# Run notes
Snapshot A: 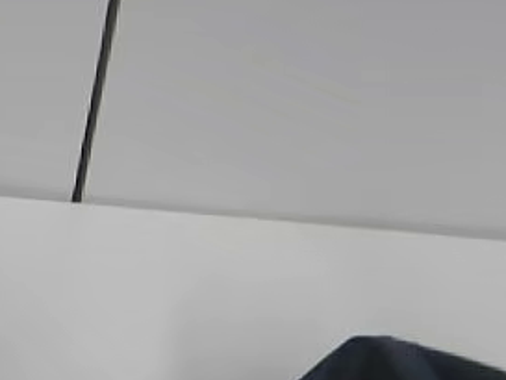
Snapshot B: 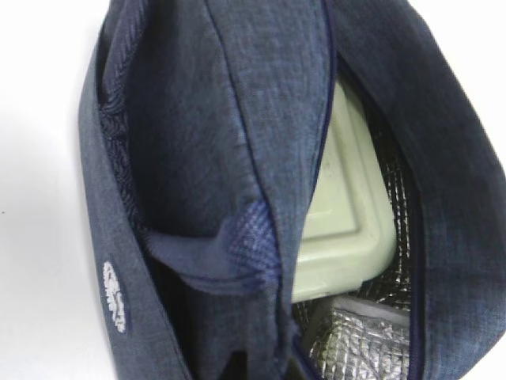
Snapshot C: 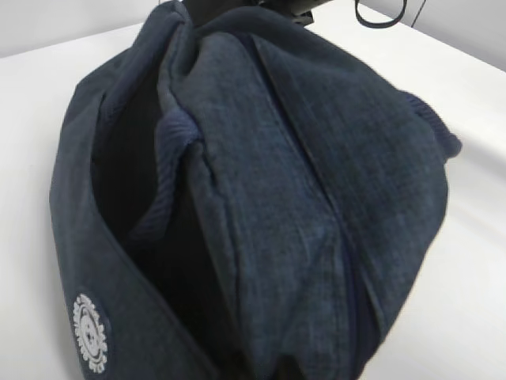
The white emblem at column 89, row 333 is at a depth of 177 mm.
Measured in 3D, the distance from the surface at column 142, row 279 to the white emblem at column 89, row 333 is 59 mm.
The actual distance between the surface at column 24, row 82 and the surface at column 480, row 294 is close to 451 mm.
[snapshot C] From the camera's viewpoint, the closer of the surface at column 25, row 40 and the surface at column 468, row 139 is the surface at column 25, row 40.
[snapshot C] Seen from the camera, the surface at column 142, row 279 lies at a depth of 142 mm.
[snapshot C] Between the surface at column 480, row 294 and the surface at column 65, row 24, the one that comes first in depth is the surface at column 480, row 294.
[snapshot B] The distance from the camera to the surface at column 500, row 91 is 340 mm.
